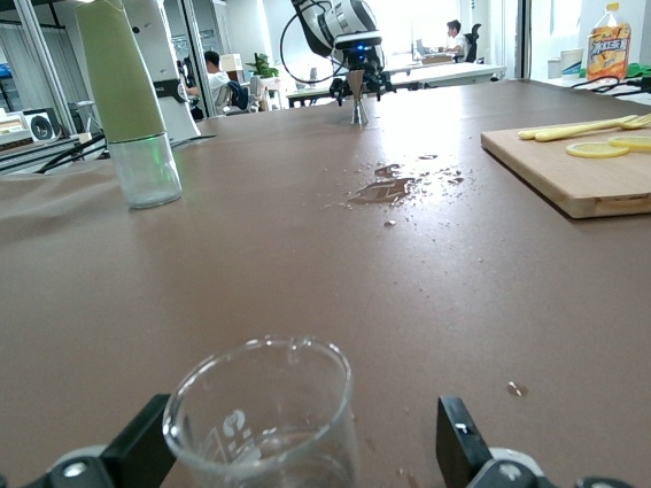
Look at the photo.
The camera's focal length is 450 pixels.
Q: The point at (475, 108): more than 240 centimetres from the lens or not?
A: Nope.
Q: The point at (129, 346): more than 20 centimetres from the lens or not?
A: Yep.
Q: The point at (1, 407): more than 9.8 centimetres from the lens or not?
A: Yep.
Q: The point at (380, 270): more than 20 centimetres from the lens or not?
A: Yep.
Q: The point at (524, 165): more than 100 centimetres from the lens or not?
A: Nope.
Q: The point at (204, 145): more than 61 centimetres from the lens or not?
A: Yep.
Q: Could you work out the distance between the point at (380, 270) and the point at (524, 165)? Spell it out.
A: Twenty-three centimetres.
